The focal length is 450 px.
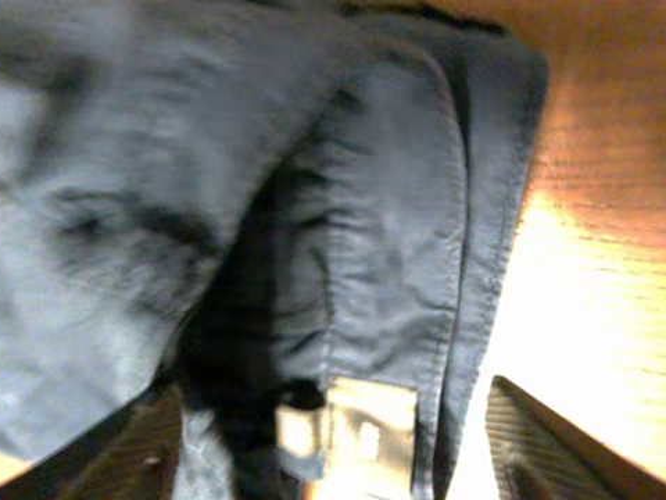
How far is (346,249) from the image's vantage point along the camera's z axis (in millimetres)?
148

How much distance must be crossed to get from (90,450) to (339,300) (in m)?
0.098

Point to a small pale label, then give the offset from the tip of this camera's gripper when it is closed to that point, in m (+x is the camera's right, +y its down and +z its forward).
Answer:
[368,431], offset (0.014, 0.031, 0.067)

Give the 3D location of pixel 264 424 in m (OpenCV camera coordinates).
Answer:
(-0.027, 0.069, 0.178)

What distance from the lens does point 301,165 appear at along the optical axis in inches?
5.81

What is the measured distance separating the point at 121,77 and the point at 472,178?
0.133 meters

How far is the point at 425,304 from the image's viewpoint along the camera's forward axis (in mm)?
143

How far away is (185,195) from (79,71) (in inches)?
2.61

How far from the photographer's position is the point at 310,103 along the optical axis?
138mm

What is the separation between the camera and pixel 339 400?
16.4 cm

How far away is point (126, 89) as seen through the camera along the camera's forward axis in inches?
6.62

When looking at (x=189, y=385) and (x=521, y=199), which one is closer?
(x=521, y=199)

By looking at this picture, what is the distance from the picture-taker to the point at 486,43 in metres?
0.116

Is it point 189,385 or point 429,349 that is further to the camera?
point 189,385

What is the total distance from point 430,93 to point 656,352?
0.314 ft

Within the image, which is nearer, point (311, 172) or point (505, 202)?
point (505, 202)

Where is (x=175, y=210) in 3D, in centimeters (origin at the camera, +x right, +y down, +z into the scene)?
(-6.1, -1.5, 17.4)

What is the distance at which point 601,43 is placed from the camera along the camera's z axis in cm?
10.7
